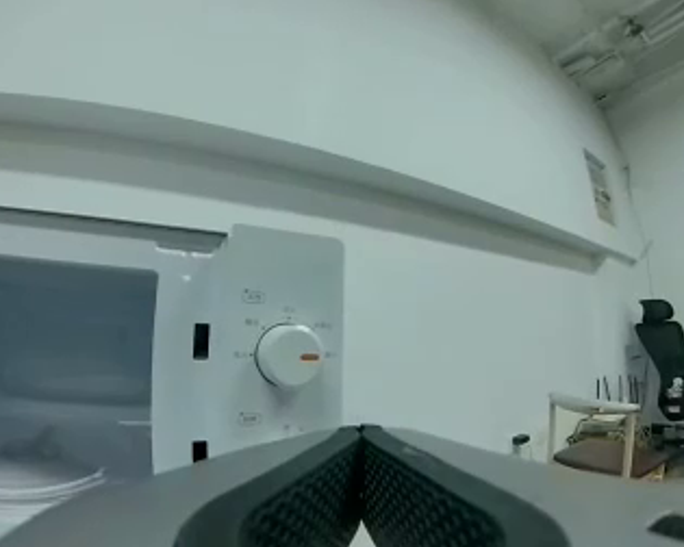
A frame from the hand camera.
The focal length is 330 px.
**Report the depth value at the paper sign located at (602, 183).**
Approx. 6.4 ft

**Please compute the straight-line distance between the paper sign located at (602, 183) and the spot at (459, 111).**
Approx. 5.1 ft

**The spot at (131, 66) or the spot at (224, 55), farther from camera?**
The spot at (224, 55)

